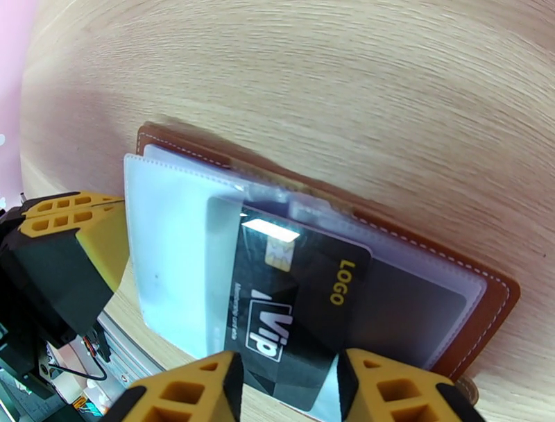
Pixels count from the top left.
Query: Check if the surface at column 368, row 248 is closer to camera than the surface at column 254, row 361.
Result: Yes.
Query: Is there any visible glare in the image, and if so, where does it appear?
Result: Yes, on the glossy plastic over the card
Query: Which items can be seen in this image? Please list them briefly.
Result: Card holder, black card, wooden surface, yellow-and-black grippers, cable
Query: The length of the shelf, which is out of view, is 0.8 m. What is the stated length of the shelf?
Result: 0.8 m
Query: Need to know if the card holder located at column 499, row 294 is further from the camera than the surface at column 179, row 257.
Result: No.
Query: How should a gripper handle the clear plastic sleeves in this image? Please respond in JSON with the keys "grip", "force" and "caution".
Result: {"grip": "pinch a free edge of the sleeve", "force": "light", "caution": "avoid creasing or tearing the thin plastic"}
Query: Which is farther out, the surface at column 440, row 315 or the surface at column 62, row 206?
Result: surface at column 62, row 206
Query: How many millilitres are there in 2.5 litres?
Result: 2,500 millilitres
